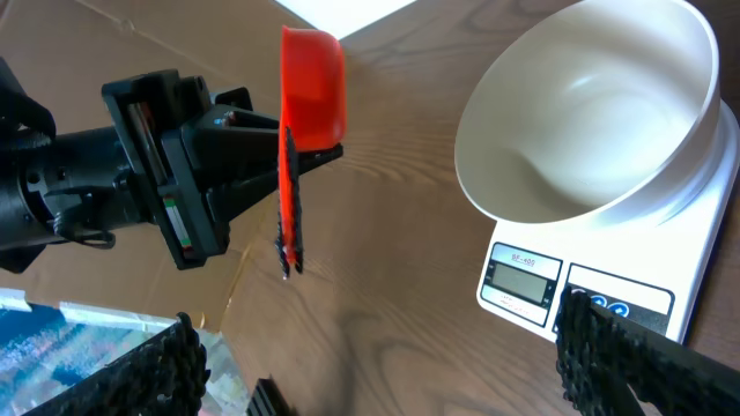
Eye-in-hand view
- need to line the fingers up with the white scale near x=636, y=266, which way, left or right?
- right
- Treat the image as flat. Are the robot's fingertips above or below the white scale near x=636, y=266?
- below
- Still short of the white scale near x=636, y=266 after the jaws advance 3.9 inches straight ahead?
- yes
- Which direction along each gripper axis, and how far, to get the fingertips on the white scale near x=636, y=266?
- 7.1 inches to the right; 2.7 inches down; 5.5 inches forward
